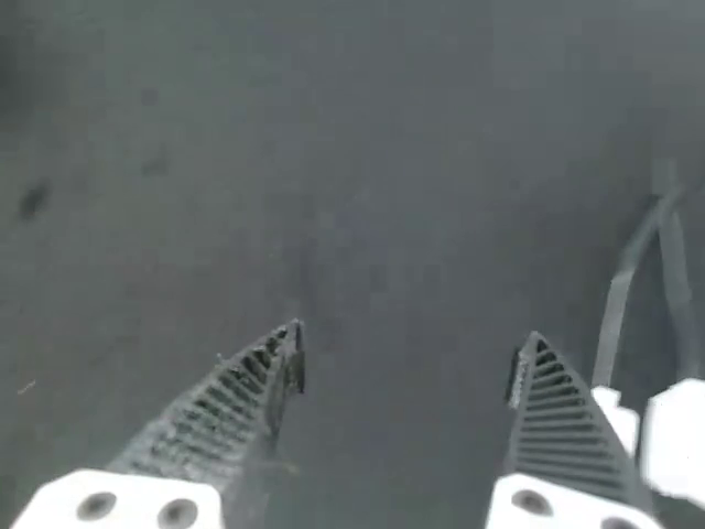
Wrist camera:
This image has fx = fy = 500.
Query: Depth of point x=85, y=259 from the viewer?
Result: 27.5 cm
Query: Guess how far point x=681, y=501 is from the lens.
Result: 26.5 cm
Query: Does the camera see point x=72, y=501 at a greater distance than point x=213, y=203?
Result: no
Query: Please determine how far apart point x=72, y=501 and point x=213, y=203 are.
Result: 22.0 cm
Query: If you measured straight from point x=85, y=259 to point x=74, y=78 with a ruler, what would you get?
Result: 10.3 cm
Query: For this image, determine the depth of point x=74, y=78.
Result: 28.4 cm
